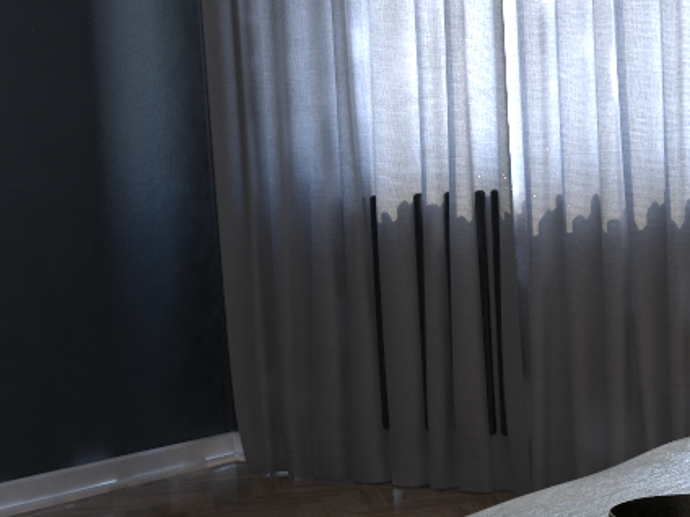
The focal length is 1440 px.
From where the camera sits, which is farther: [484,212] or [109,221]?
[109,221]

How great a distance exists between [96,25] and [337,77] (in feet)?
2.27

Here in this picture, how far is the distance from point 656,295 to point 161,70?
1.64m

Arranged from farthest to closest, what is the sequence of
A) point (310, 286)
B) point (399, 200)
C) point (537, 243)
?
point (310, 286) > point (399, 200) > point (537, 243)

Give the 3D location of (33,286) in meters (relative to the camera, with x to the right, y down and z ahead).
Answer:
(-0.78, 0.08, 3.77)

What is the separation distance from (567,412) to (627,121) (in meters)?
0.70

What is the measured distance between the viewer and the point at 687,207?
3101 mm

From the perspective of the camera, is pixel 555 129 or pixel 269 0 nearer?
pixel 555 129

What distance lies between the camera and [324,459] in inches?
150

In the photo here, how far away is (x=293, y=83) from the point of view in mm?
3857

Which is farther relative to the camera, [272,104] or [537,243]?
[272,104]

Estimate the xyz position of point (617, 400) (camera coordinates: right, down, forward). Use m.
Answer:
(0.61, 0.32, 3.20)

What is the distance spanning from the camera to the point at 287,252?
12.7ft

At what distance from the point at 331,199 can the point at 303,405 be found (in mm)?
568

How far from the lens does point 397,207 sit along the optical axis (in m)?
3.62

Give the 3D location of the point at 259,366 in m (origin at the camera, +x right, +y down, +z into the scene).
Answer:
(-0.23, 0.29, 3.94)

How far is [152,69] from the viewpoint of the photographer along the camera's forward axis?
4.10 m

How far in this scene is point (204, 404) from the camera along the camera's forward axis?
421 cm

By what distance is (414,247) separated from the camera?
363cm

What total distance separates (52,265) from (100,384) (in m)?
0.34

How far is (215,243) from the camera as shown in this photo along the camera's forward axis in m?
4.26

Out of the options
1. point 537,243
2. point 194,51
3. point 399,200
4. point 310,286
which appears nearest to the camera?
point 537,243

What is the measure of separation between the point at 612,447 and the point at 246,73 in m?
1.44
